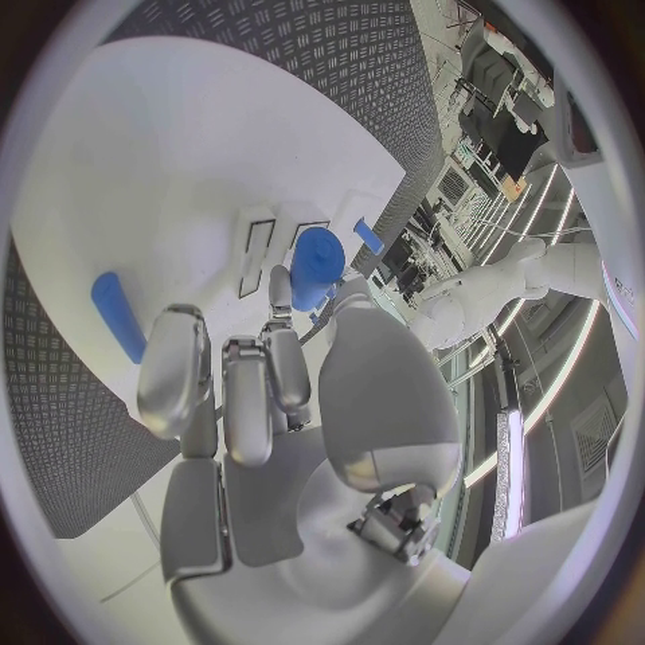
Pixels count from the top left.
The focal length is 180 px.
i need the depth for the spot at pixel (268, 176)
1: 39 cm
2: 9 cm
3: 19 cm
2
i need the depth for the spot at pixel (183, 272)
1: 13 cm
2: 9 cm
2
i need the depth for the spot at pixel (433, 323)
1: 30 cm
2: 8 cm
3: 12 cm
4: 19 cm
1
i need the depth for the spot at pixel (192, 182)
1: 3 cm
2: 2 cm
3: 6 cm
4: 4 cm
3
